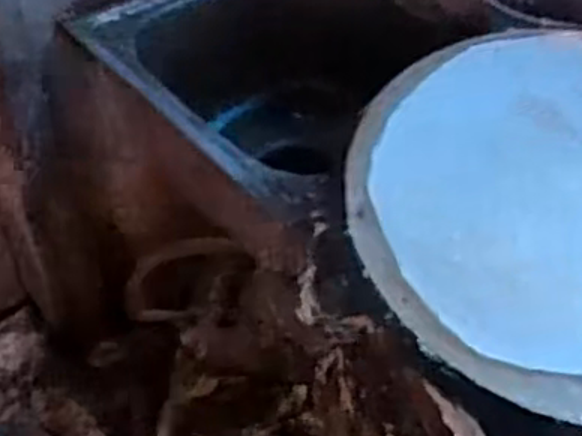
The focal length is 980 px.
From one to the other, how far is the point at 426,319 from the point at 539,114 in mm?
213

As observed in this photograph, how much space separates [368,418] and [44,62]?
58.4cm

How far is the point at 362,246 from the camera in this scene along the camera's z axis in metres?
0.69

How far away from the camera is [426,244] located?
689mm

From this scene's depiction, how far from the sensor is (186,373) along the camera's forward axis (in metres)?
1.24

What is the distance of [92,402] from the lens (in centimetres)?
155.9

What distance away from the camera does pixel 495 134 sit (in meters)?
0.75

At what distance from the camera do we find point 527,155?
2.411 ft

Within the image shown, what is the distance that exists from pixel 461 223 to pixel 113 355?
983mm

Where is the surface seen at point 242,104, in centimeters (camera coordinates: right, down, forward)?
(-6.4, -15.6, 136.0)

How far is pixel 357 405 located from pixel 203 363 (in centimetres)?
42.7

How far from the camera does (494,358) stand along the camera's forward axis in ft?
2.04

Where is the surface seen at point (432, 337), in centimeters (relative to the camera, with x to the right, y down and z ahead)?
(9.5, 8.0, 64.2)

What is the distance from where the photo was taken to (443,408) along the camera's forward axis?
2.229ft

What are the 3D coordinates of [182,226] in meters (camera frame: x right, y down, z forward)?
(-0.168, 0.015, 1.562)

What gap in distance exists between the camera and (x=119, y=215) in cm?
151.2
